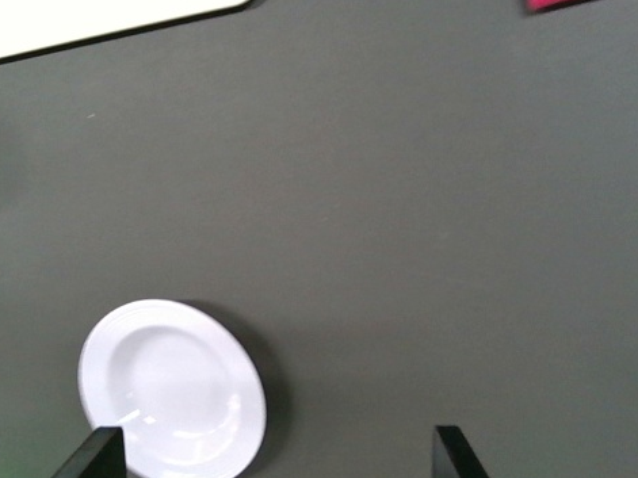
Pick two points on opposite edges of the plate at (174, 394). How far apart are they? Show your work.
True span ≈ 22.1 cm
Opposite edges: (105, 315), (241, 472)
Apparent span = √((241 − 105)² + (472 − 315)²) = 208 px
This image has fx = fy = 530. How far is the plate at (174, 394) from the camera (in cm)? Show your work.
Distance = focal length × true span / apparent span = 530 × 22.1 / 208 = 56.3 cm
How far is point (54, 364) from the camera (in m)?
0.64
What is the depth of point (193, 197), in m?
0.54
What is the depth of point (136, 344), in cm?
57.7
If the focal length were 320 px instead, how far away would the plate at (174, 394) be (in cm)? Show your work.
Distance = focal length × true span / apparent span = 320 × 22.1 / 208 = 34.0 cm
